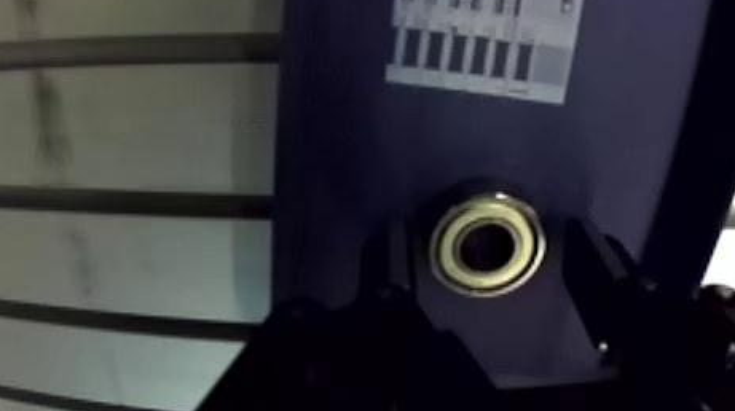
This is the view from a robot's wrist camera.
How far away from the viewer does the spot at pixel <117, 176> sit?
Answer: 18.2 cm.
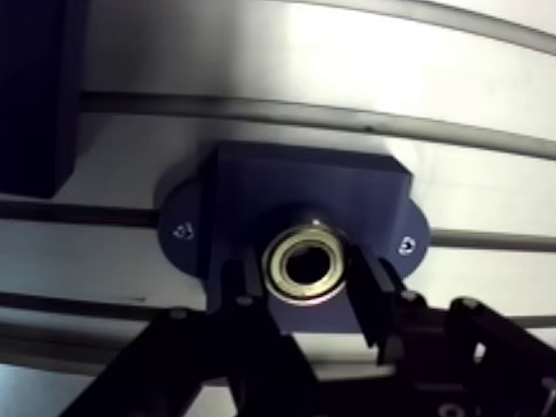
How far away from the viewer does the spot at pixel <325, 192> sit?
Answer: 18.0 cm.
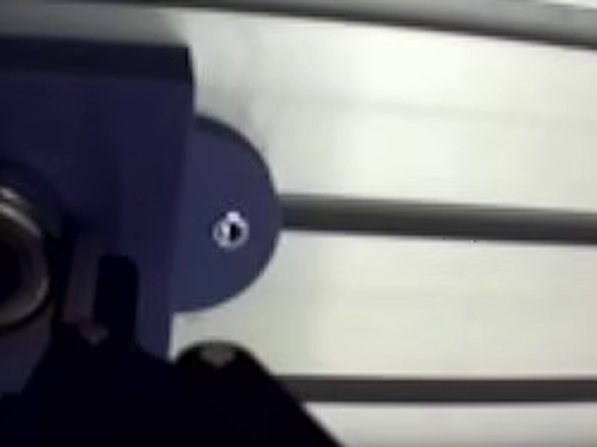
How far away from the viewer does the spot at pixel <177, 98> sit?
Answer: 16.5 cm.
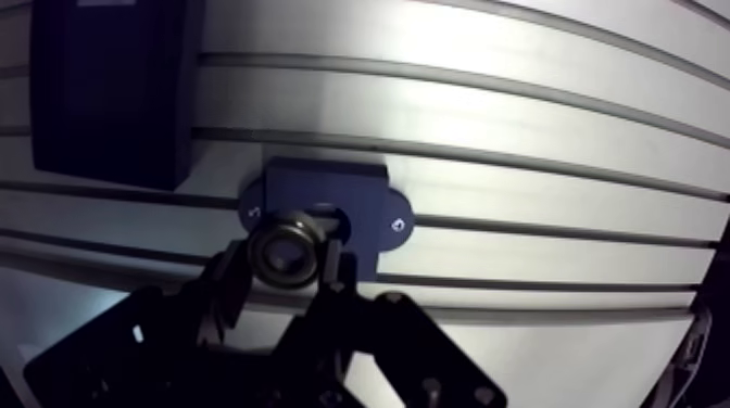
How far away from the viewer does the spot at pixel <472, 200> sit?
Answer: 28.2 cm.
